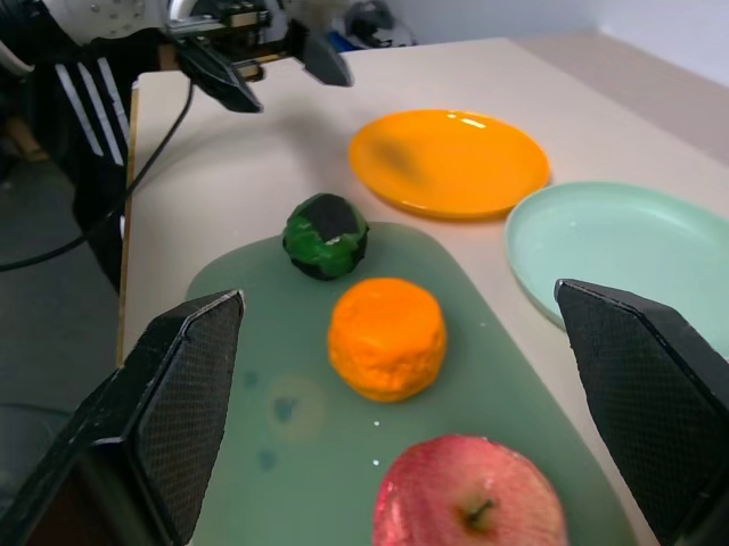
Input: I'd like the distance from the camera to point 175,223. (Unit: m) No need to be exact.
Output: 0.39
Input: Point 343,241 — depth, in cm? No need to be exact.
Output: 31
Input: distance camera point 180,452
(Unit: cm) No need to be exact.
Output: 7
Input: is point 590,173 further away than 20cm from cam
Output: Yes
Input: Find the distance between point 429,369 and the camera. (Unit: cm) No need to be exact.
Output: 25
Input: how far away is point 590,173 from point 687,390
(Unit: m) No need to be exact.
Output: 0.45
